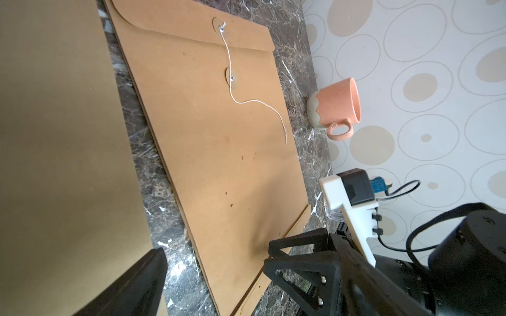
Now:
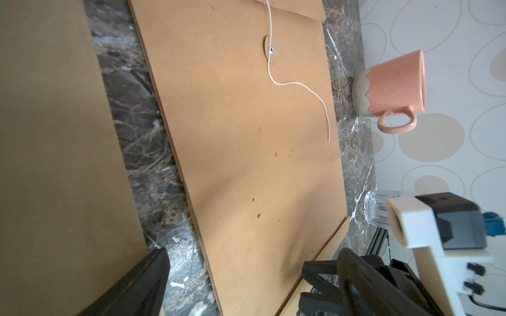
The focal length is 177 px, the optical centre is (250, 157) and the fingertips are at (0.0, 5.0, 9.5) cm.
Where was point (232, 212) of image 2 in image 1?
[210, 203]
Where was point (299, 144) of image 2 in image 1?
[261, 148]
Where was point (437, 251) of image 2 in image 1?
[347, 205]
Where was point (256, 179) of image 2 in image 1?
[227, 176]
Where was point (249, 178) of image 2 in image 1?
[221, 177]
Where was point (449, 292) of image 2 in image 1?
[358, 234]
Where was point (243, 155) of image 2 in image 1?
[215, 157]
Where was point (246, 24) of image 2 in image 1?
[210, 62]
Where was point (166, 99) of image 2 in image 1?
[154, 123]
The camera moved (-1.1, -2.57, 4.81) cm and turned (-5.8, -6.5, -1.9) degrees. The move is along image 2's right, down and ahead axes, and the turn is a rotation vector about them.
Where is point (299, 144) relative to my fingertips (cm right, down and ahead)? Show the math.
In image 1: (261, 148)
Lens distortion: small
Without the rotation = (261, 148) rotated by (5.8, 6.5, 1.9) degrees = (282, 130)
Disparity in x = 282 - 299 = -17 px
Pixels from centre = 282 - 250 = 32 px
Depth = (focal length * move right - pixels from centre * move ahead) / disparity = (177 * (-1.1) - 32 * 4.81) / (-17) = (-194.7 - 153.92) / (-17) = -348.62 / (-17) = 20.5 cm
Right of the camera = (x - centre x) * depth / focal length = (299 - 250) * 20.5 / 177 = 5.7 cm
Down from the camera = (y - centre y) * depth / focal length = (144 - 157) * 20.5 / 177 = -1.5 cm
From the fingertips = (right, down, depth) - fingertips = (5.7, -1.5, 20.5) - (0.0, 5.0, 9.5) = (5.7, -6.5, 11.0) cm
Between the fingers? no
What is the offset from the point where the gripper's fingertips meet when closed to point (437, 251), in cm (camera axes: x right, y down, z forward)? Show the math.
In image 1: (347, 205)
Lens distortion: small
Without the rotation = (347, 205) rotated by (5.8, 6.5, 1.9) degrees = (371, 193)
Disparity in x = 371 - 437 = -66 px
Pixels from centre = 371 - 250 = 121 px
Depth = (focal length * move right - pixels from centre * move ahead) / disparity = (177 * (-1.1) - 121 * 4.81) / (-66) = (-194.7 - 582.01) / (-66) = -776.71 / (-66) = 11.8 cm
Right of the camera ≈ 12.5 cm
Down from the camera ≈ 5.8 cm
From the fingertips = (right, down, depth) - fingertips = (12.5, 5.8, 11.8) - (0.0, 5.0, 9.5) = (12.5, 0.8, 2.3) cm
Between the fingers? no
